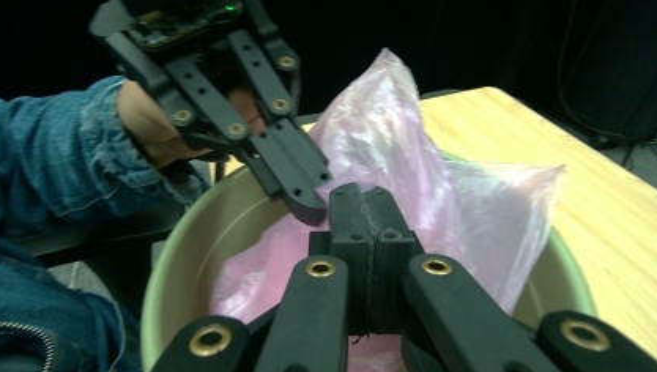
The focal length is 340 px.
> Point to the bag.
(389, 131)
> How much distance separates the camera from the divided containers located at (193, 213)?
I can't see the divided containers here.
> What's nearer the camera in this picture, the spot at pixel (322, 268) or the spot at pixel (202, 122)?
The spot at pixel (322, 268).
